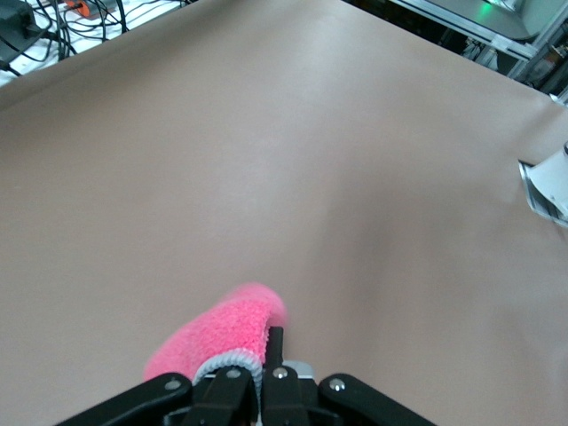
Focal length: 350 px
[request] Depth estimate for the towel at (217, 342), please. [centimetres] Leave out the unit.
[reply] 15.0
[request] From where this photo was taken, how far away is the surface at (521, 160) in centimetres? Leave out the unit.
[reply] 83.8
[request] Does the surface at (231, 200) appear deeper in the image than the surface at (366, 358)? Answer yes or no.
[reply] yes
[request] How much distance separates the camera from the surface at (169, 176) in centimetres? Leave out the unit.
[reply] 49.6
[request] What's the range from the camera to the surface at (382, 269) in centimetres? Leave out the unit.
[reply] 49.4
